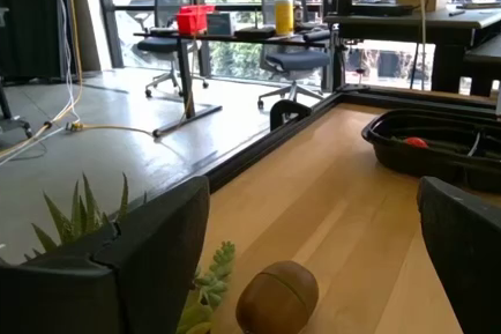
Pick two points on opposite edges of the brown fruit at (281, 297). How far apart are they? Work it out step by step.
Physical size ≈ 5.7 cm
Opposite edges: (240, 297), (318, 297)
Size in pixels = 318 - 240 = 78 px
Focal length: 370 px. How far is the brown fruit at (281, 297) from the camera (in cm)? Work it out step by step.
Depth = focal length × physical size / size in pixels = 370 × 5.7 / 78 = 27.0 cm
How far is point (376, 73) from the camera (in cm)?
290.5
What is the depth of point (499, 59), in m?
0.922
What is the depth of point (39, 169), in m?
2.205
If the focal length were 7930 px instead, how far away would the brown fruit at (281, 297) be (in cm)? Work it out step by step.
Depth = focal length × physical size / size in pixels = 7930 × 5.7 / 78 = 579.5 cm
